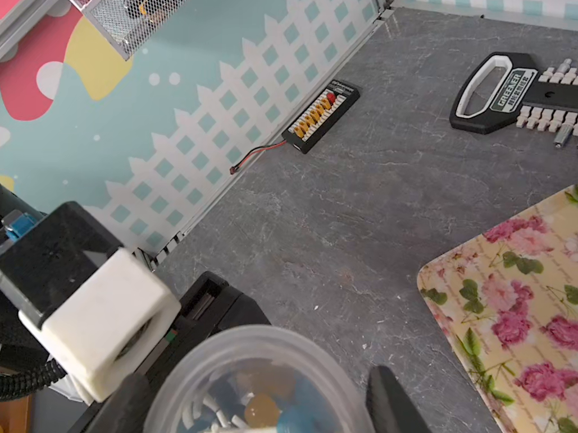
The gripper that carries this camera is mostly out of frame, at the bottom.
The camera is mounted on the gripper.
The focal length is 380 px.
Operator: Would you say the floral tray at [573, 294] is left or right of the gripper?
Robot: Right
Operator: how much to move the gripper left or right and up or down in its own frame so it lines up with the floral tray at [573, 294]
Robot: Right 30.4 centimeters, then down 15.3 centimeters
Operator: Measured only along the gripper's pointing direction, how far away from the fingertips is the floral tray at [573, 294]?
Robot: 21.6 centimeters
